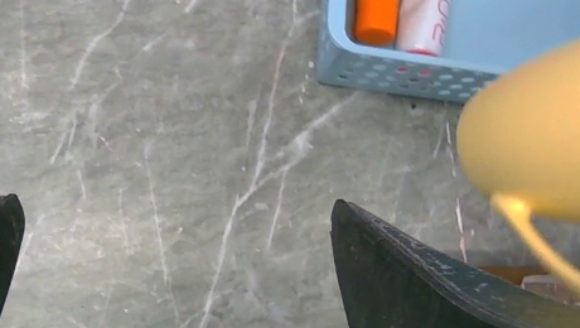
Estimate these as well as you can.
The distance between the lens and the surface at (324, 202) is 39.8 centimeters.
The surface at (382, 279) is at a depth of 11.3 centimeters.
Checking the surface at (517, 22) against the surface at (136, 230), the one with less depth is the surface at (136, 230).
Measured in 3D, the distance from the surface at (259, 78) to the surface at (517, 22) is 21.3 centimeters.
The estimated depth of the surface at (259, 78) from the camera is 40.4 centimeters.
